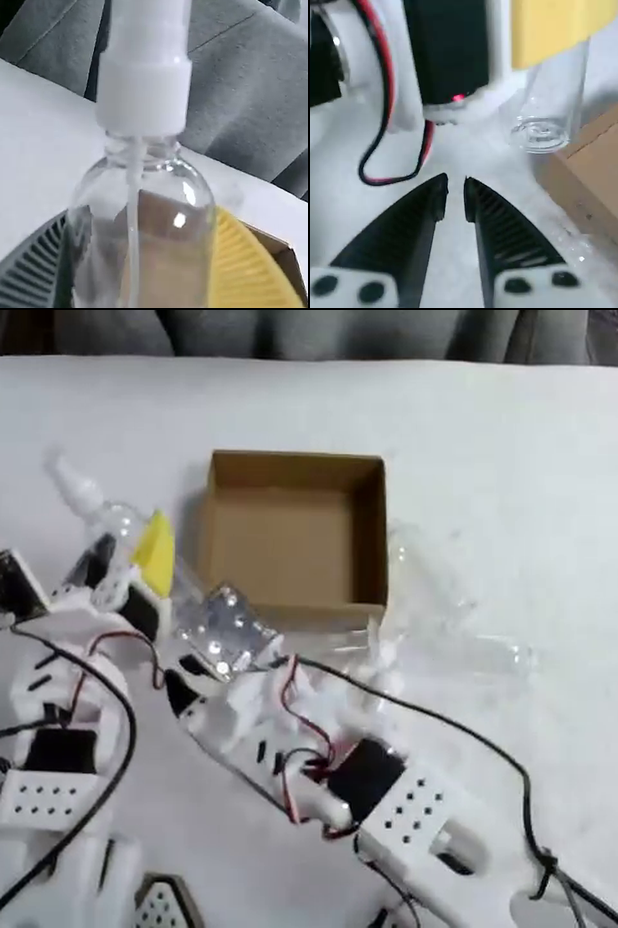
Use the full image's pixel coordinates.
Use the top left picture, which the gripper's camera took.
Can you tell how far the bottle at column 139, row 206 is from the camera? Around 3.6 in.
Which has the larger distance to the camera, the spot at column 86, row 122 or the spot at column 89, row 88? The spot at column 89, row 88.
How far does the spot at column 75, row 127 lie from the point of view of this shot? Around 15.3 in.
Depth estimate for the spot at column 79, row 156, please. Around 14.1 in.
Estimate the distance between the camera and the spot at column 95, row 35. Around 16.6 in.
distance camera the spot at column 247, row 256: Around 3.8 in.
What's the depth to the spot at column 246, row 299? Around 3.3 in.
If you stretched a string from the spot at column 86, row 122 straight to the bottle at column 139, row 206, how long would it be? Around 12.8 in.
